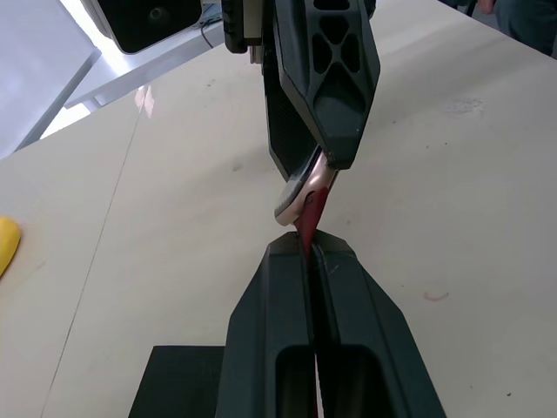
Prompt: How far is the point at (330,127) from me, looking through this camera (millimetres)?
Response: about 86 millimetres

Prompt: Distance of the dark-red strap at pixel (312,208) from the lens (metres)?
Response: about 0.088 metres

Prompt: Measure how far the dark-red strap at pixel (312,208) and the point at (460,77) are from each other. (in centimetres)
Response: about 26.9 centimetres

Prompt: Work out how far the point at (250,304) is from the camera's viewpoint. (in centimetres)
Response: about 6.8 centimetres

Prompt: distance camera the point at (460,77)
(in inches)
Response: about 11.2 inches

